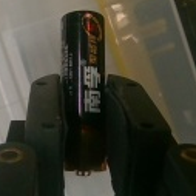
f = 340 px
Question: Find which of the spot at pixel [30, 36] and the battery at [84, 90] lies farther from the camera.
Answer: My answer is the spot at pixel [30, 36].

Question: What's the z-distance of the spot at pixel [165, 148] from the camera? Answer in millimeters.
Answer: I'd say 81 mm.

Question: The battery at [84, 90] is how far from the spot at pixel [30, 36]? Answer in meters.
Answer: Close to 0.129 m.

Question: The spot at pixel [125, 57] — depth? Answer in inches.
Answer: Roughly 8.4 in from the viewpoint.

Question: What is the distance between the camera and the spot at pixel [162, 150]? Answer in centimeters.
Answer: Its depth is about 8.1 cm.

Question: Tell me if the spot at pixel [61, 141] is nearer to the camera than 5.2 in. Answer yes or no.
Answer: Yes.

